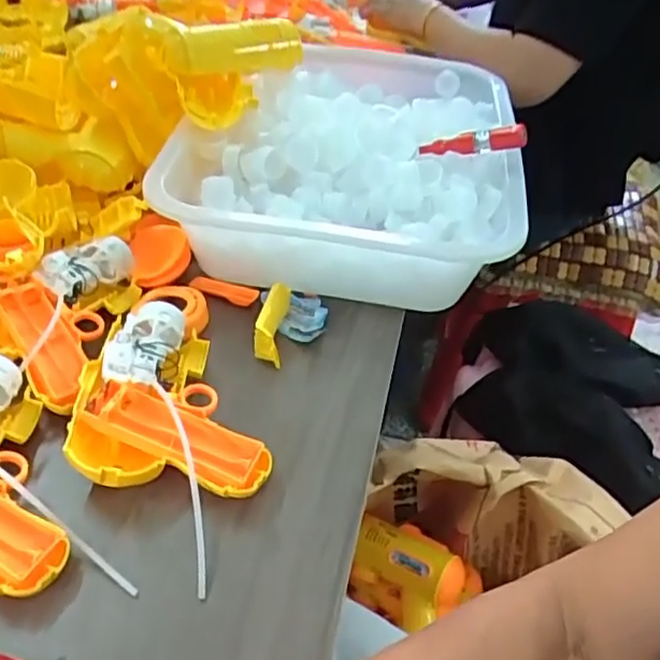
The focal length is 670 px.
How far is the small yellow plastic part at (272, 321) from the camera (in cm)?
52.0
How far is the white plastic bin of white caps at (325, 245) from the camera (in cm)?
65.3
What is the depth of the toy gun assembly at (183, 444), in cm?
42.7
